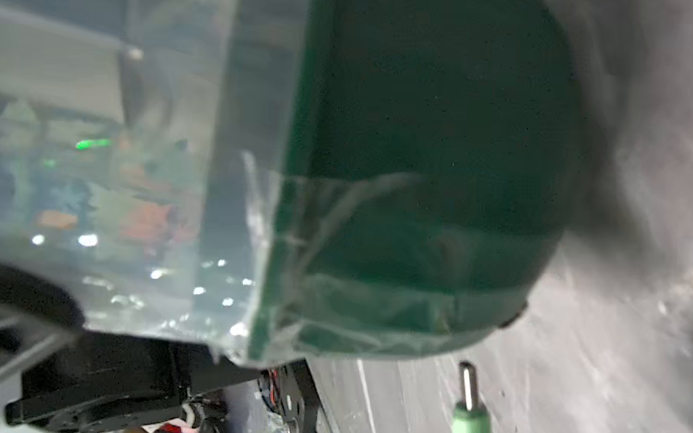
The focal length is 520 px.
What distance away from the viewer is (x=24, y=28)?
73 mm

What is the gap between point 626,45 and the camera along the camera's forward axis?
9.8 centimetres

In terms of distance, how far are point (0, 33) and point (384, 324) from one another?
0.062 metres

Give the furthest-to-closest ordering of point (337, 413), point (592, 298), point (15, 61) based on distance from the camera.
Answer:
point (337, 413) > point (592, 298) > point (15, 61)

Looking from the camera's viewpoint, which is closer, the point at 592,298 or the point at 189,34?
the point at 189,34

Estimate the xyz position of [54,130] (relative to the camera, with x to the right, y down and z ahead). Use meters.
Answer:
(-0.034, -0.010, 0.075)

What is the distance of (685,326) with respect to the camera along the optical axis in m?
0.091

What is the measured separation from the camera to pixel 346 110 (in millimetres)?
78

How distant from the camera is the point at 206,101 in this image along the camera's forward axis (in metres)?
0.075

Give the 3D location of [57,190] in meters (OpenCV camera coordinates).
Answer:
(-0.035, -0.003, 0.077)

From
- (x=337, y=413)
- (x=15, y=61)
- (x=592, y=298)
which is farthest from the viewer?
(x=337, y=413)

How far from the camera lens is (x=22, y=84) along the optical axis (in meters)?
0.074

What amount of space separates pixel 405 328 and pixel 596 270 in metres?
0.052

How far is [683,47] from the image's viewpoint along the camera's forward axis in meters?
0.086

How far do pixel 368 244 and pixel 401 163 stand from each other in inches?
0.50

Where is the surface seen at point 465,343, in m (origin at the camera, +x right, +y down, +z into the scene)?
(0.024, 0.023, 0.100)

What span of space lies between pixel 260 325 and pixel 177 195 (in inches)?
0.91

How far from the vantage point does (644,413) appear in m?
0.103

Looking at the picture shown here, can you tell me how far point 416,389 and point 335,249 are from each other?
151 mm

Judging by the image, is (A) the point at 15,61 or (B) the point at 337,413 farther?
(B) the point at 337,413

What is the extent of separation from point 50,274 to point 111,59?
0.030m

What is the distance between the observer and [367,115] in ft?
0.258
